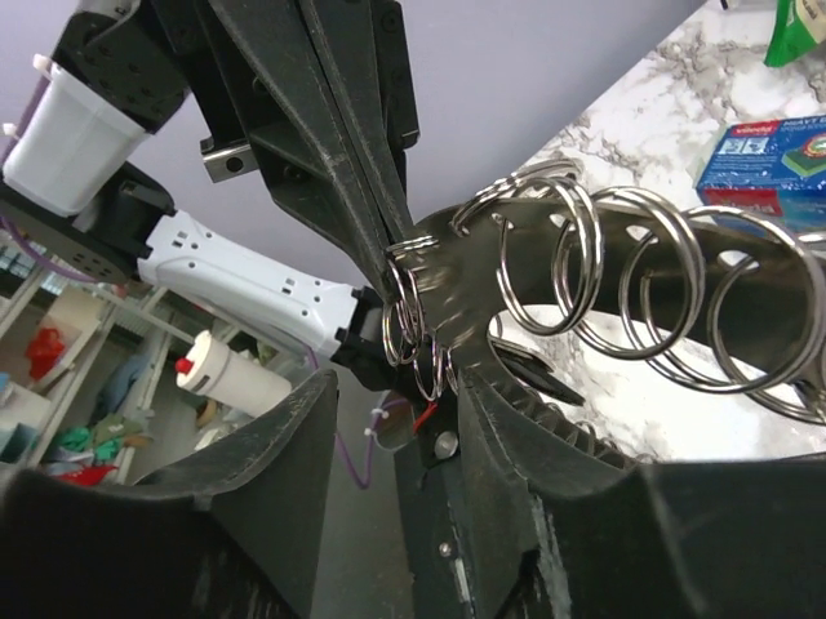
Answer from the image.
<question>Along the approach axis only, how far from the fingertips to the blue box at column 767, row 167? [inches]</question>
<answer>8.5 in.</answer>
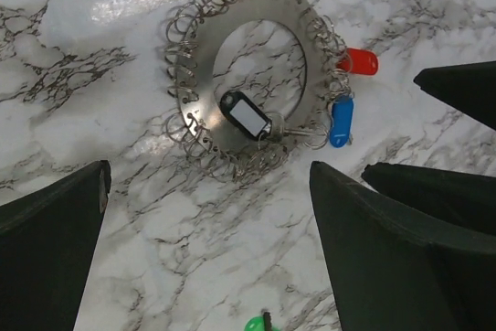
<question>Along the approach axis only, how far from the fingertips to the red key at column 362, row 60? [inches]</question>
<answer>6.5 in.</answer>
